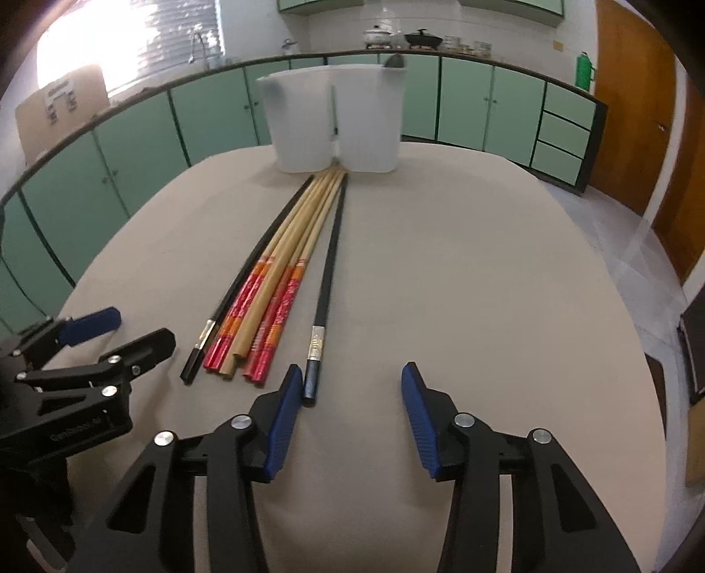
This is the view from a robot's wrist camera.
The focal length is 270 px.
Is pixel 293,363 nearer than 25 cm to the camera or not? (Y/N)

Y

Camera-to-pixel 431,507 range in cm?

roughly 8.3 cm

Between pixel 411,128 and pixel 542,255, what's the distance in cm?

roughly 202.2 cm

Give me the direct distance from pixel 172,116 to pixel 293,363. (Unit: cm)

roughly 147.8 cm

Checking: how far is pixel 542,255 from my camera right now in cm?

roughly 17.5 cm

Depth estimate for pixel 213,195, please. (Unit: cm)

roughly 26.9 cm

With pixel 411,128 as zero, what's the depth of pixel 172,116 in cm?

roughly -85.1 cm

